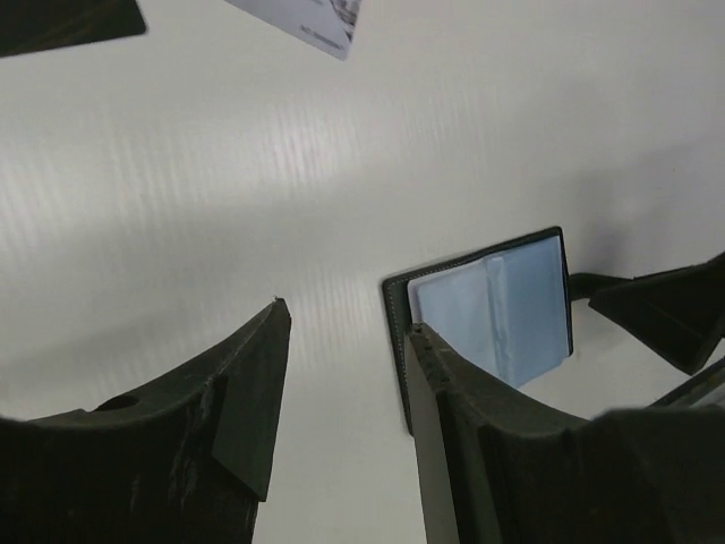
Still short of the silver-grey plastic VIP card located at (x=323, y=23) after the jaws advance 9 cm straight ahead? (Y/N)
Y.

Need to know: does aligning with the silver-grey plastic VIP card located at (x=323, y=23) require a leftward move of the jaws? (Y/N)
Y.

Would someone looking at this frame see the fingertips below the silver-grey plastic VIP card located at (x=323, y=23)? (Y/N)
Y.

